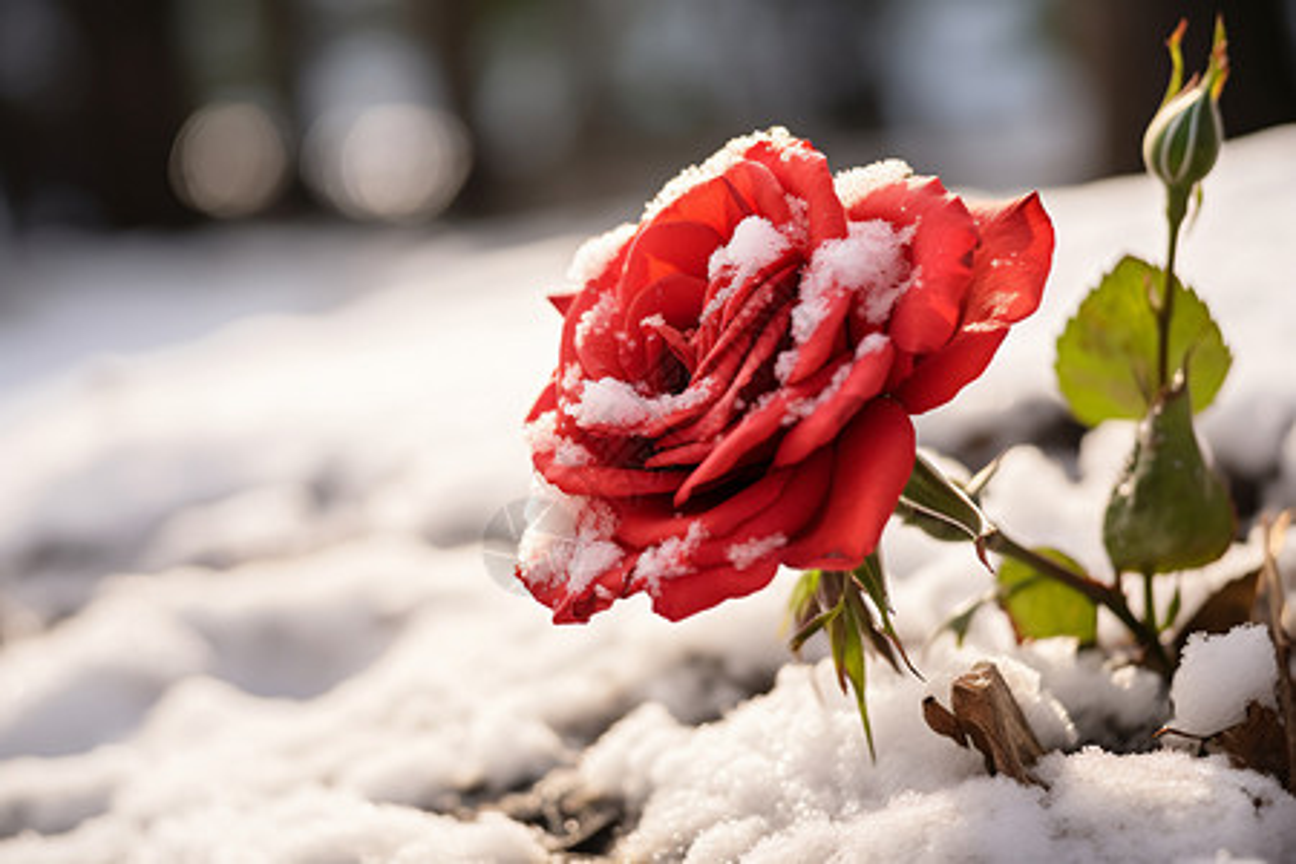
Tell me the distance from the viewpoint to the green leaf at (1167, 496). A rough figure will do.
The green leaf at (1167, 496) sits about 12 inches away.
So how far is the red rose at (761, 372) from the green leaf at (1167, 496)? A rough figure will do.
approx 3 inches
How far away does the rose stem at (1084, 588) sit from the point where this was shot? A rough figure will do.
The rose stem at (1084, 588) sits about 12 inches away.
